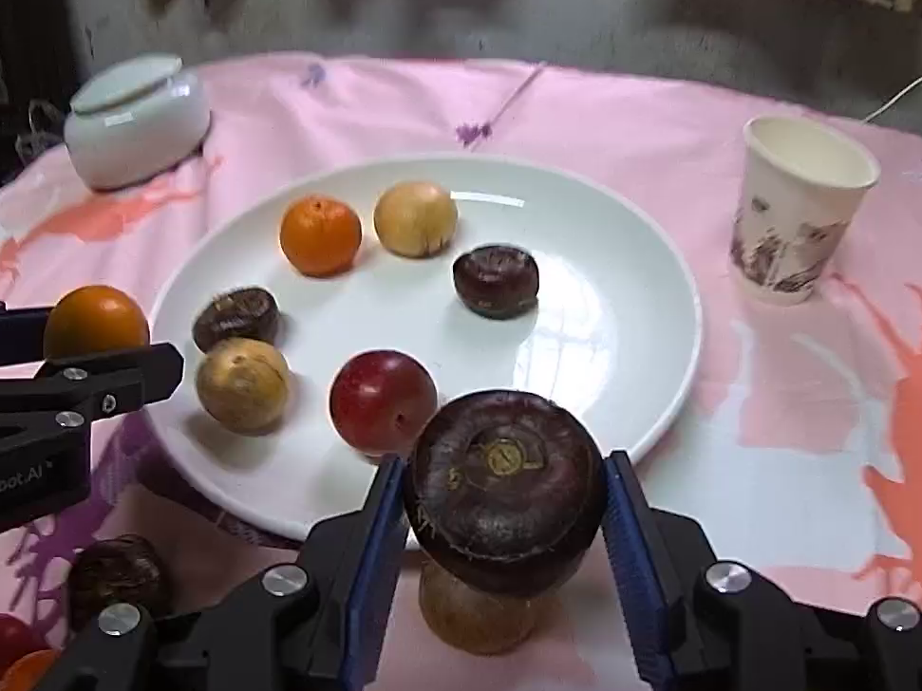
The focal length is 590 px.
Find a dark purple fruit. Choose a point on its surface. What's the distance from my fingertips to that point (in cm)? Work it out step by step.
Where the fingertips would meet: pixel (514, 482), depth ≈ 12.9 cm
Dark purple fruit: pixel (508, 482), depth ≈ 10.8 cm
Ahead = object depth − fingertip depth = 10.8 − 12.9 = -2.1 cm
Right of the fingertips ≈ -0.1 cm
Down from the fingertips ≈ -0.6 cm
Straight-line distance = √(ahead² + right² + down²) = √((-2.1)² + (-0.1)² + (-0.6)²) = 2.2 cm
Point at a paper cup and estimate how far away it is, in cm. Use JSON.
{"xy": [825, 187], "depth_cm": 23.0}
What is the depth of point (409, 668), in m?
0.165
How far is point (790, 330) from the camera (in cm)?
27.3
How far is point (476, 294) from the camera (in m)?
0.272
